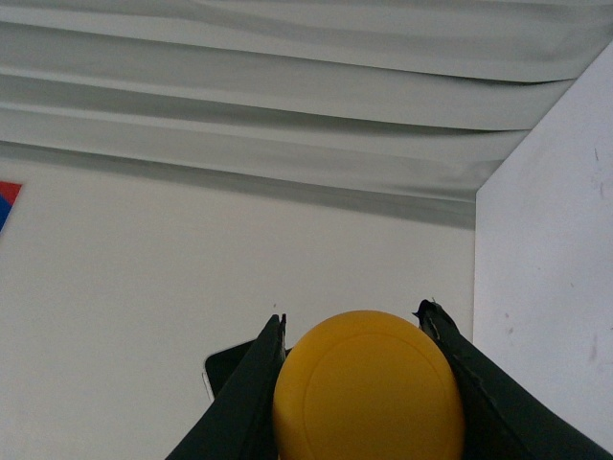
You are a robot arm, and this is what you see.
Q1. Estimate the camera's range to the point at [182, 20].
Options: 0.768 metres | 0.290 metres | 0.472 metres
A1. 0.472 metres

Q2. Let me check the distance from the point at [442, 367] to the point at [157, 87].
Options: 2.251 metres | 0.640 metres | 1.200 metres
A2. 0.640 metres

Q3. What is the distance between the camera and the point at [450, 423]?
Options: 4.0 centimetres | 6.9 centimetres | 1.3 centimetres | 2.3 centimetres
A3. 6.9 centimetres

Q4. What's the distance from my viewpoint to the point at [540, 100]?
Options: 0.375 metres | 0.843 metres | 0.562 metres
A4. 0.562 metres

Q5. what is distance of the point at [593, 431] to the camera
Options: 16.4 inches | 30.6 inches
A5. 16.4 inches

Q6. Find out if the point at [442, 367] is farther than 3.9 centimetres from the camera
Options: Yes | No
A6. Yes

